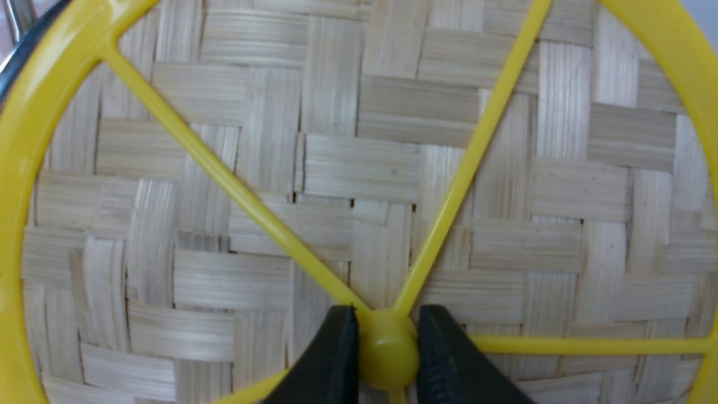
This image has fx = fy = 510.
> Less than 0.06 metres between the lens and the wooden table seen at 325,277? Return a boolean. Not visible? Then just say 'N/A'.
N/A
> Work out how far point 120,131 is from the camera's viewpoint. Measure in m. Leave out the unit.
0.111
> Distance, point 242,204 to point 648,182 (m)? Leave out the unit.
0.090
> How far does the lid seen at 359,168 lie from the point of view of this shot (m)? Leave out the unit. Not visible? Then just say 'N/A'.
0.111
